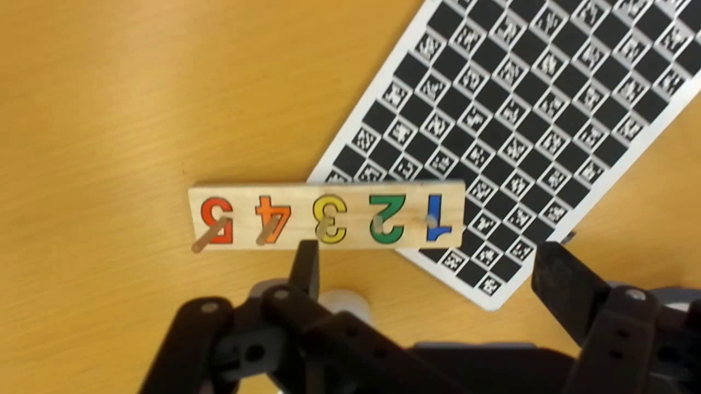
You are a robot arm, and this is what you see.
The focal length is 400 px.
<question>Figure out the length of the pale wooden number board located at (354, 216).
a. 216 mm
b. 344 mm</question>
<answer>a.</answer>
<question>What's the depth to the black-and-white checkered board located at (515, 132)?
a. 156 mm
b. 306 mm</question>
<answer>b.</answer>
